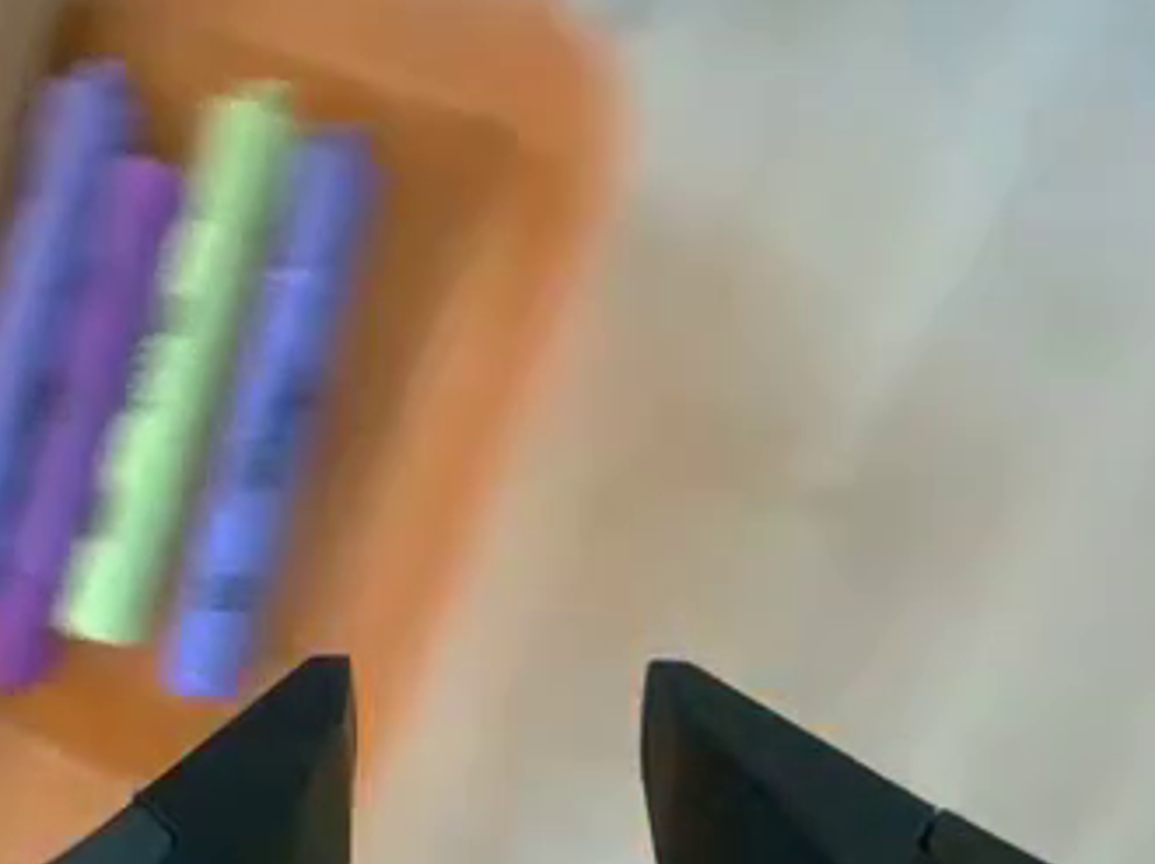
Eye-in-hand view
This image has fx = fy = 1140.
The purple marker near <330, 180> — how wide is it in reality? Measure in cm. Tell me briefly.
1.7 cm, roughly.

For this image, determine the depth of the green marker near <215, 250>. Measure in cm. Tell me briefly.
22.4 cm from the camera.

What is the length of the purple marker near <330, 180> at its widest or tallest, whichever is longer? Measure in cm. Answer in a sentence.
My estimate is 11.9 cm.

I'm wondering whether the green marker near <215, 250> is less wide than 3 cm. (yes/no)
yes

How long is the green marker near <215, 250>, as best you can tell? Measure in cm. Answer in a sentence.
It measures roughly 11.7 cm.

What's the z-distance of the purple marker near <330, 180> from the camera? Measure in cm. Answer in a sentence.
That's 22.2 cm.

